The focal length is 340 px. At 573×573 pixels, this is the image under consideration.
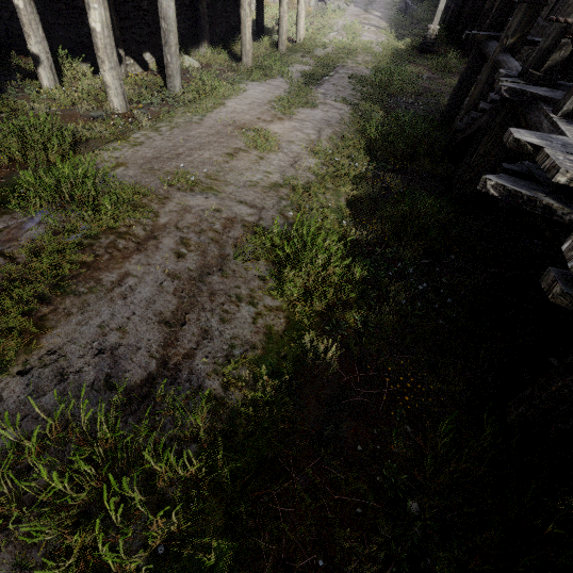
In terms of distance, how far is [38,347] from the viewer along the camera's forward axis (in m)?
3.09

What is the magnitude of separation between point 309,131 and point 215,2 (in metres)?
10.4

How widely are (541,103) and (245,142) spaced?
4.99 m

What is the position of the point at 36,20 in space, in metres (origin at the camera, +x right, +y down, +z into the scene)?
(-5.78, -6.14, 7.54)

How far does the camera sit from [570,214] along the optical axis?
315cm

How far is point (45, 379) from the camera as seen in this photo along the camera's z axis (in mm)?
2879

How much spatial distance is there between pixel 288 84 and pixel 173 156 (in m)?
6.68

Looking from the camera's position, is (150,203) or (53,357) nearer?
(53,357)

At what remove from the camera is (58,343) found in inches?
124

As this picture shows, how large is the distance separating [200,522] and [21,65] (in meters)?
13.2

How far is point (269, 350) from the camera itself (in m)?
3.52

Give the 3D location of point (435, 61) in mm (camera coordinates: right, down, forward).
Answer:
(7494, -11418, 17299)

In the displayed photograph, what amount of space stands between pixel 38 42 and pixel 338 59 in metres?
11.9

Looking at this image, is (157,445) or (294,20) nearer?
(157,445)

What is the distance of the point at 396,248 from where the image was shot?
208 inches

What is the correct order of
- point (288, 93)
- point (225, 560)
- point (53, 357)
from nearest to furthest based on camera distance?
1. point (225, 560)
2. point (53, 357)
3. point (288, 93)

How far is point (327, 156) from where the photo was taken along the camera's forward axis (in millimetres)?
7164

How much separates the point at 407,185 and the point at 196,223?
454cm

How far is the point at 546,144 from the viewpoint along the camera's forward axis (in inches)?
140

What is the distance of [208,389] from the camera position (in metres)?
2.80

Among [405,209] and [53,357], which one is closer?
[53,357]

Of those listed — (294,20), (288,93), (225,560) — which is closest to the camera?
(225,560)

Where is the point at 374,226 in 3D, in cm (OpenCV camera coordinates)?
(141, -98, 556)
